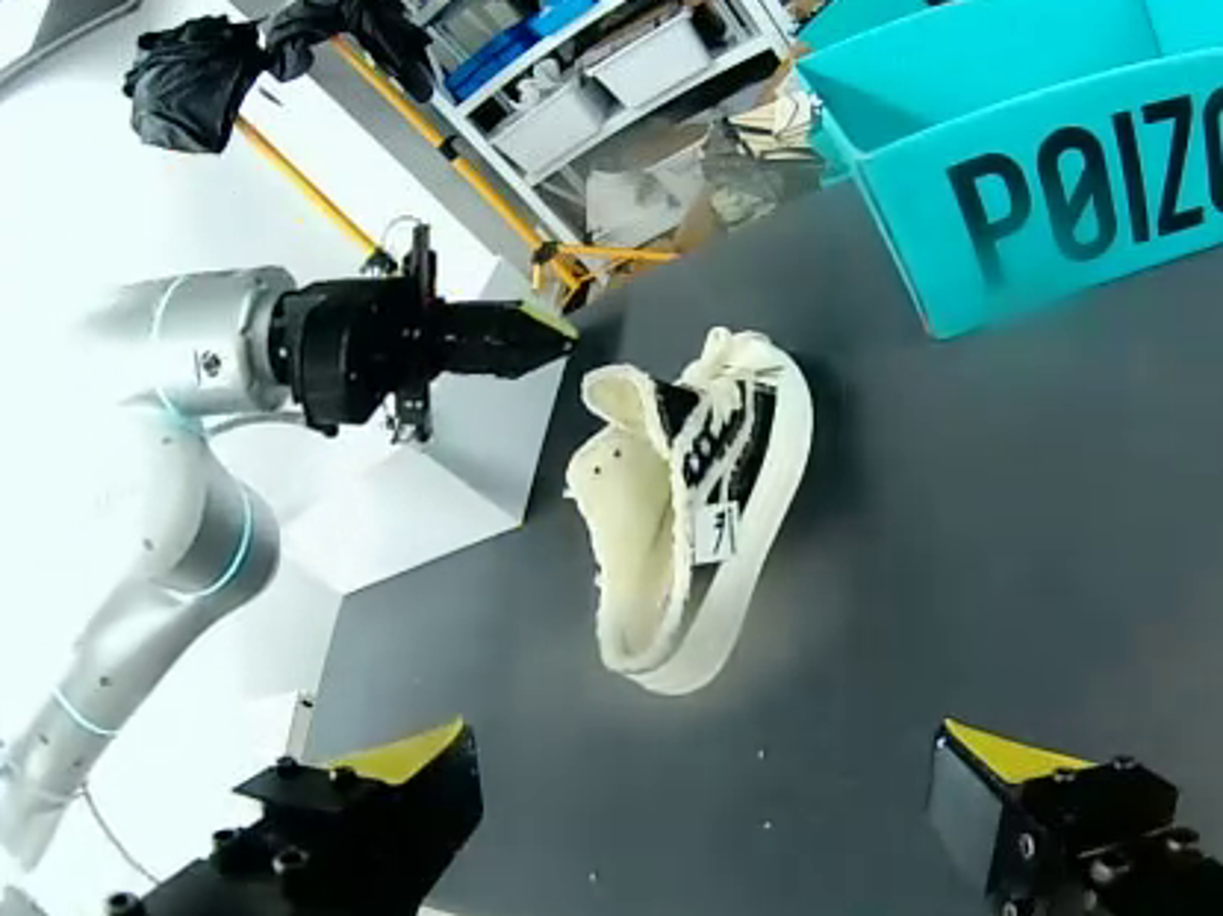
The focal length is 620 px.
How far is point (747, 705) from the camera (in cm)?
34.7
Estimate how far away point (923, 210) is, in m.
0.325
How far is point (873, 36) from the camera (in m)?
0.438
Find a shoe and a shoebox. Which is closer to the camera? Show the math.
Shoe: at (691, 499), depth ≈ 34.0 cm
Shoebox: at (1106, 154), depth ≈ 27.2 cm
Comparison: 27.2 < 34.0
Answer: shoebox
